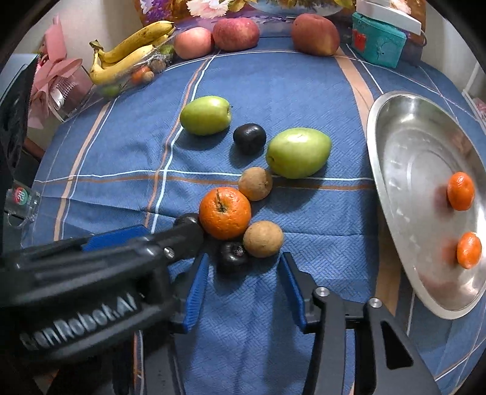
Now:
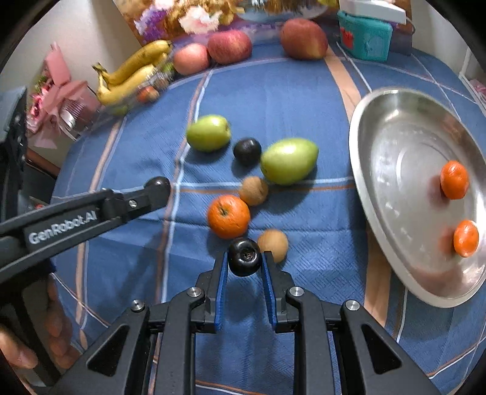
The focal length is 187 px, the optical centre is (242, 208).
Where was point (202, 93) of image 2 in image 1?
[201, 76]
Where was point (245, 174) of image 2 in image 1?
[246, 163]
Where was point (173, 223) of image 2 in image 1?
[156, 215]
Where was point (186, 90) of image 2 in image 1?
[185, 72]
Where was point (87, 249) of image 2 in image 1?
[61, 238]
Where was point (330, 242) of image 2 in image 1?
[340, 247]
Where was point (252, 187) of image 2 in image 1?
[255, 179]
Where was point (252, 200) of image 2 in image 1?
[254, 195]
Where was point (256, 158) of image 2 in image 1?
[260, 146]
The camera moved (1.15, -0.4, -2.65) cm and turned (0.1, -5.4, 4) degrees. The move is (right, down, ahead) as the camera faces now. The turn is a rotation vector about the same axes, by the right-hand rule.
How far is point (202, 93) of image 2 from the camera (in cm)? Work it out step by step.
Match in image 1: (201, 76)
Lens distortion: too large to triangulate
Estimated depth ≈ 24.1 cm
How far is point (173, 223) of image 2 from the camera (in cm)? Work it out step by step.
Match in image 1: (156, 215)
Lens distortion: too large to triangulate
Estimated depth ≈ 18.9 cm
